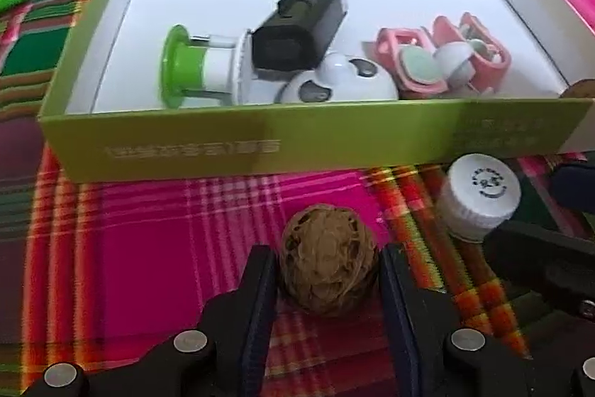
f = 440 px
true width of the walnut at (x=328, y=260) - 2.6 centimetres
